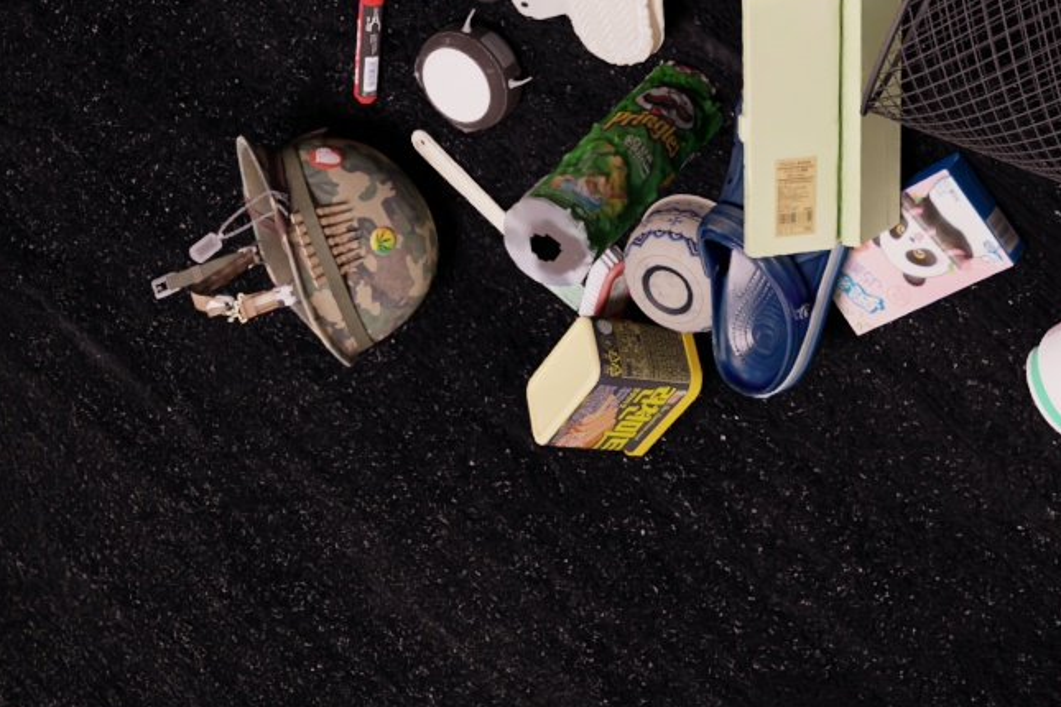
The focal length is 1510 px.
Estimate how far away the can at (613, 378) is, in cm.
129.7
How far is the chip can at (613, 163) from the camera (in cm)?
111.4
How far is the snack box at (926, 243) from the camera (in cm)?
113.3
